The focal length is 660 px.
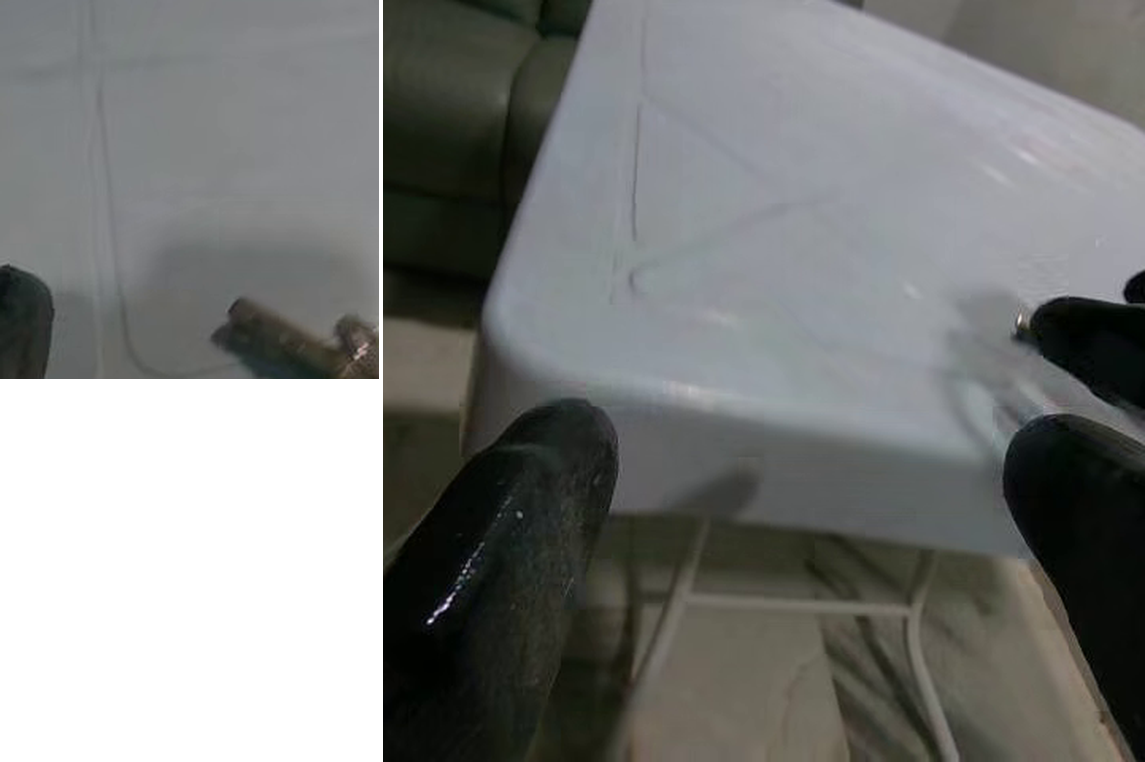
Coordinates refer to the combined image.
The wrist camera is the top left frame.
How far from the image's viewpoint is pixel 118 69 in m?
0.220

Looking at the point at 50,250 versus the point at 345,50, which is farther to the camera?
the point at 345,50

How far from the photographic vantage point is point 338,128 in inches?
7.88

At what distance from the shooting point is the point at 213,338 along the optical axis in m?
0.139

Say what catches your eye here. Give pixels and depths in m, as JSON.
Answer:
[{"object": "keys", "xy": [376, 370], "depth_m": 0.127}]

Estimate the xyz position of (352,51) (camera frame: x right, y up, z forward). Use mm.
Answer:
(57, 48, 236)

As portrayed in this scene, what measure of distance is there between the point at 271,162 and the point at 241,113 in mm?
25

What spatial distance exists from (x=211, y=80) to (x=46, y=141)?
58 millimetres

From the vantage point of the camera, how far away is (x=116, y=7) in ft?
0.829

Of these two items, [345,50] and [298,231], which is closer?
[298,231]

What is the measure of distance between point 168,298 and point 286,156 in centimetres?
6.2

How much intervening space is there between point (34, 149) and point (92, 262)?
4.7 cm

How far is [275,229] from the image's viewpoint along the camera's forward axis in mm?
165

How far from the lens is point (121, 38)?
0.772 feet

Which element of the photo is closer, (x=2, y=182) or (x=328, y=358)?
(x=328, y=358)

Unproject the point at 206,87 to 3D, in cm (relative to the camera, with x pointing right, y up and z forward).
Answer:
(0.5, 3.2, 21.5)

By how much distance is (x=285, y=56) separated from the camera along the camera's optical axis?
23.1cm

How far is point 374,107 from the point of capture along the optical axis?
21.1cm
